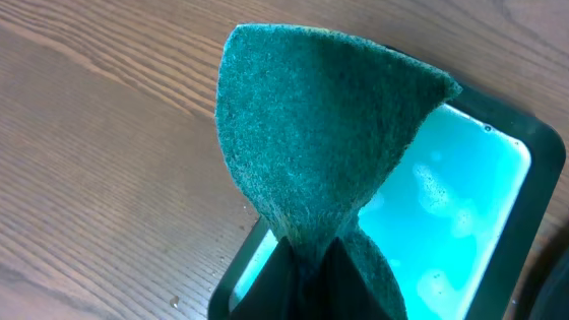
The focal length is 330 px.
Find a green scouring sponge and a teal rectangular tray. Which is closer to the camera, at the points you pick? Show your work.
Green scouring sponge: at (326, 98), depth ~ 8.3 cm
Teal rectangular tray: at (451, 216), depth ~ 28.6 cm
Compare the depths: 8.3 < 28.6
Closer to the camera: green scouring sponge
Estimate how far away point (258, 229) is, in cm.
28.4
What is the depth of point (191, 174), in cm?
30.6
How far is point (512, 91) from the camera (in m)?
0.320
